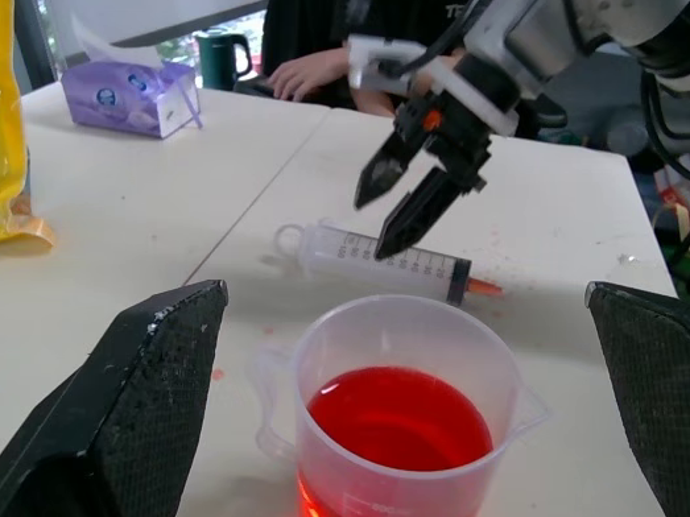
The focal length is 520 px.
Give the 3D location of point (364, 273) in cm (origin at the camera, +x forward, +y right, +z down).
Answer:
(39.1, 1.4, 1.2)

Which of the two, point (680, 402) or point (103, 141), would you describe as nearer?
point (680, 402)

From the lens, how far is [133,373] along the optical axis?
6.6 centimetres

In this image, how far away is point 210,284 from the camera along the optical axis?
0.095 meters

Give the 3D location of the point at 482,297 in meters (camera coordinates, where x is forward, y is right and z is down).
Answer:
(0.403, 0.106, 0.030)

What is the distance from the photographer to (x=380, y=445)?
0.798ft

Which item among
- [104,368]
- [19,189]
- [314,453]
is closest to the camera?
[104,368]

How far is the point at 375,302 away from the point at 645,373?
164 millimetres

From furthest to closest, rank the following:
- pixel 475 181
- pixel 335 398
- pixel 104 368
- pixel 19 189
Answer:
pixel 19 189 > pixel 475 181 > pixel 335 398 > pixel 104 368

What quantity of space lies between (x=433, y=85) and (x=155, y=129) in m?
0.385

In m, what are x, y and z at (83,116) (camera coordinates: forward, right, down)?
(0.601, -0.301, -0.164)

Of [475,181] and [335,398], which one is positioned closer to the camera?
[335,398]

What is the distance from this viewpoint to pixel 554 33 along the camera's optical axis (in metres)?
0.284

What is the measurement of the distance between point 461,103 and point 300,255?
18.0 centimetres

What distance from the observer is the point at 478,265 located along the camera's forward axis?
437 mm

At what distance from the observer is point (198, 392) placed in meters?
0.085

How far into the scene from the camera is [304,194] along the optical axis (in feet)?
1.690

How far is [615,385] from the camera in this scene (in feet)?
0.301

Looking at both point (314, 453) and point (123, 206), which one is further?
point (123, 206)

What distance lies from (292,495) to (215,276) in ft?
0.624

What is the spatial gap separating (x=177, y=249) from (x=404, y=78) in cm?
22.5

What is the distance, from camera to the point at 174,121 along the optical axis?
0.607 m
